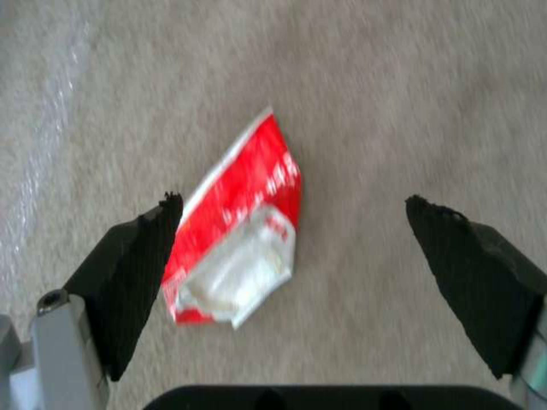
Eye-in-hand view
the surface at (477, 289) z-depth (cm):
8.6
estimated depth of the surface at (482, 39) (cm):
23.3
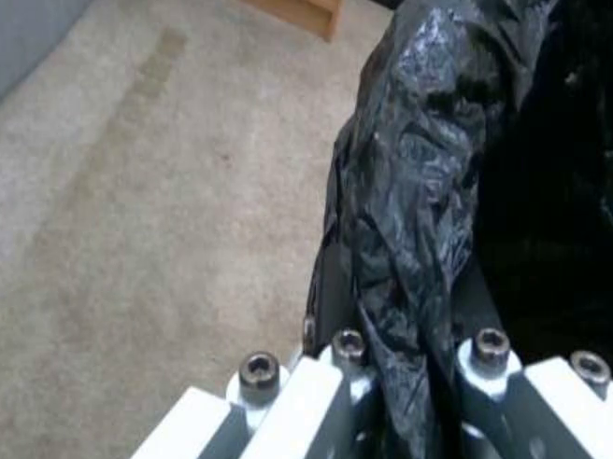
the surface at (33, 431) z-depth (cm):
41.8
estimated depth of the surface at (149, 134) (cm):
68.4
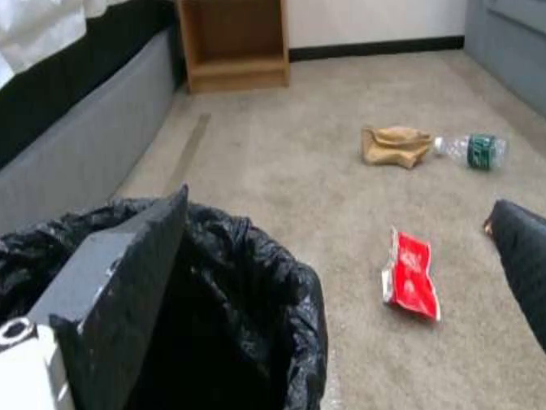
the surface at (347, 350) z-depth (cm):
60.1
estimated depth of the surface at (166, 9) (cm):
158.2
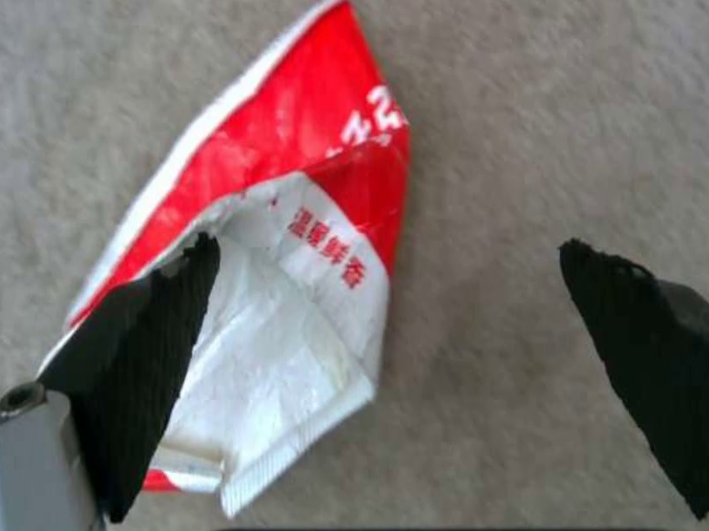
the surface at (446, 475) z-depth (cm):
17.0
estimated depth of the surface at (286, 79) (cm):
16.3
